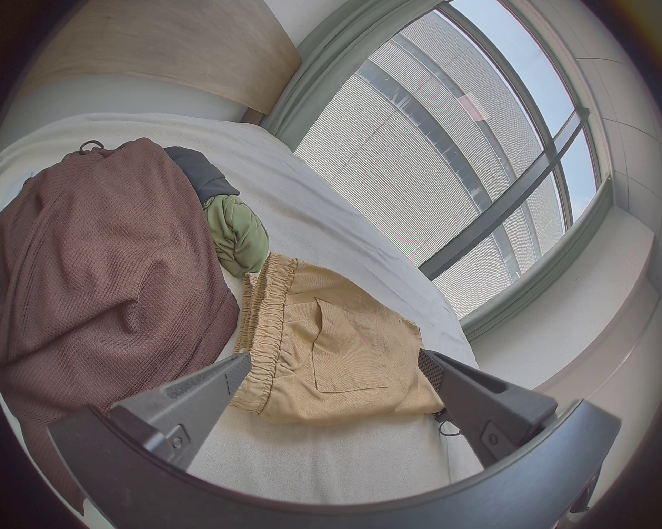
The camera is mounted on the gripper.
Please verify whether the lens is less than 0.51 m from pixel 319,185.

No.

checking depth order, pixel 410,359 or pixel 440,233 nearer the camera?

Pixel 410,359.

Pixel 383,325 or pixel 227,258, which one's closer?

Pixel 227,258.

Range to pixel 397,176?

1.075 m.

